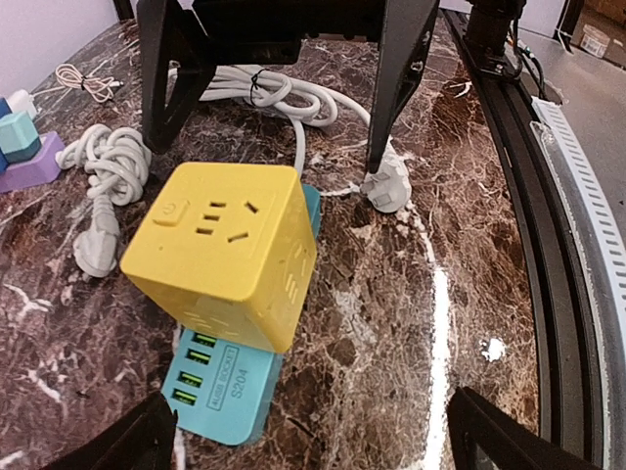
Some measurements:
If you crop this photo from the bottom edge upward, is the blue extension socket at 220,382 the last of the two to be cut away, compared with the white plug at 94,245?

No

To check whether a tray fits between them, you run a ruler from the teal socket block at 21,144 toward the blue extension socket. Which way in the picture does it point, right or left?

Right

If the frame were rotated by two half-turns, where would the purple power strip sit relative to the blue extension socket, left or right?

Left

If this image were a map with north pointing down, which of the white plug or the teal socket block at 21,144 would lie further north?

The white plug

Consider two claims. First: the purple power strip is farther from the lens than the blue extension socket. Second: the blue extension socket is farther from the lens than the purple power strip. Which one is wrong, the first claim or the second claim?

The second claim

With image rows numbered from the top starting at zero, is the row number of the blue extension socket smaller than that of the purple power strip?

No

